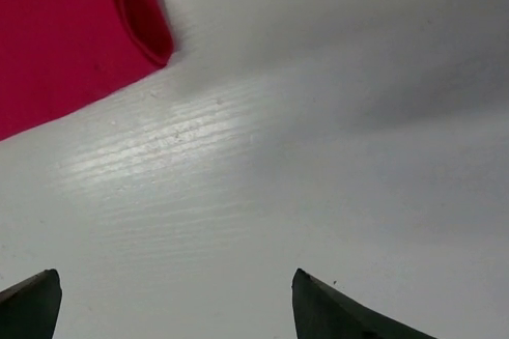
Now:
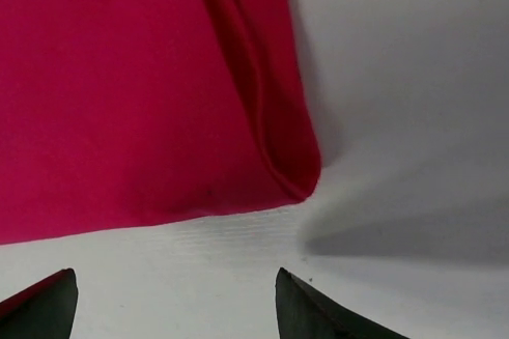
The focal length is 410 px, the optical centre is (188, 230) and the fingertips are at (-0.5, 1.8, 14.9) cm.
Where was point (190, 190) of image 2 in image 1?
[82, 71]
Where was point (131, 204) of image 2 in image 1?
[38, 99]
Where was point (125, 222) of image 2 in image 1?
[37, 120]
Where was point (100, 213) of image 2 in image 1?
[14, 116]
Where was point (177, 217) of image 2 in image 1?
[78, 103]
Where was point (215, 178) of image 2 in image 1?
[99, 56]
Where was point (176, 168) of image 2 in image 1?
[70, 55]
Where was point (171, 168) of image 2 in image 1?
[67, 56]
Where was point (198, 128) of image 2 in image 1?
[81, 17]
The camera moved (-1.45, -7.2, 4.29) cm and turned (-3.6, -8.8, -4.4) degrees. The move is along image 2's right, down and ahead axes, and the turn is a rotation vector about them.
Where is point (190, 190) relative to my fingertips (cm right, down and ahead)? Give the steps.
Same point in image 1: (82, 71)
Lens distortion: small
Without the rotation = (82, 71) rotated by (3.6, 8.8, 4.4) degrees = (159, 40)
Disparity in y = 40 - 190 = -150 px
Pixels from centre = 40 - 230 = -190 px
Depth = (focal length * move down - pixels from centre * move ahead) / disparity = (410 * (-7.2) - (-190) * 4.29) / (-150) = (-2952 - (-815.1)) / (-150) = -2136.9 / (-150) = 14.2 cm
Right of the camera = (x - centre x) * depth / focal length = (190 - 188) * 14.2 / 410 = 0.1 cm
Down from the camera = (y - centre y) * depth / focal length = (190 - 230) * 14.2 / 410 = -1.4 cm
Offset = (right, down, depth) - fingertips = (0.1, -1.4, 14.2) - (-0.5, 1.8, 14.9) = (0.6, -3.2, -0.7) cm
Between the fingers? no
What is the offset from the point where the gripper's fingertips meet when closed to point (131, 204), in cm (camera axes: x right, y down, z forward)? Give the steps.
Same point in image 1: (38, 99)
Lens distortion: small
Without the rotation = (38, 99) rotated by (3.6, 8.8, 4.4) degrees = (115, 67)
Disparity in y = 67 - 204 = -137 px
Pixels from centre = 67 - 230 = -163 px
Depth = (focal length * move down - pixels from centre * move ahead) / disparity = (410 * (-7.2) - (-163) * 4.29) / (-137) = (-2952 - (-699.27)) / (-137) = -2252.73 / (-137) = 16.4 cm
Right of the camera = (x - centre x) * depth / focal length = (131 - 188) * 16.4 / 410 = -2.3 cm
Down from the camera = (y - centre y) * depth / focal length = (204 - 230) * 16.4 / 410 = -1.0 cm
Offset = (right, down, depth) - fingertips = (-2.3, -1.0, 16.4) - (-0.5, 1.8, 14.9) = (-1.8, -2.8, 1.5) cm
Between the fingers? no
